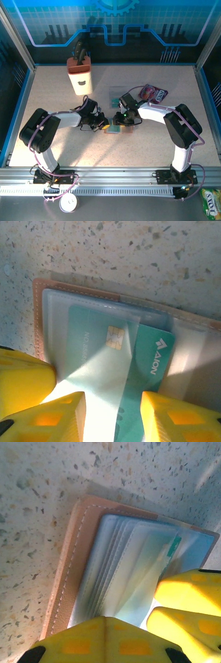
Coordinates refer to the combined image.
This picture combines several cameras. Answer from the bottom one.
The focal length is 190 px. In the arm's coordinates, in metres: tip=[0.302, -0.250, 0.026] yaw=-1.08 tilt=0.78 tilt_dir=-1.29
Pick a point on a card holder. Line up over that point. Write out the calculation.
Card holder: at (69, 568)
Where the gripper would land: (84, 609)
Error right in the image ≈ -0.009 m
Error up in the image ≈ 0.036 m
Image right, in the arm's axes = (cos(yaw), sin(yaw)) = (cos(-1.08), sin(-1.08)) = (0.471, -0.882)
Image up, in the arm's axes = (-sin(yaw), cos(yaw)) = (0.882, 0.471)
Move = error right · image right + error up · image up = -0.009 · (0.471, -0.882) + 0.036 · (0.882, 0.471) = (0.028, 0.025) m
Target = tip + move = (0.302, -0.250) + (0.028, 0.025) = (0.330, -0.225) m
Length of the move = √(0.028² + 0.025²) = 0.038 m
Lined up to begin with (within 0.02 m)? 0.038 ≥ 0.02, so no
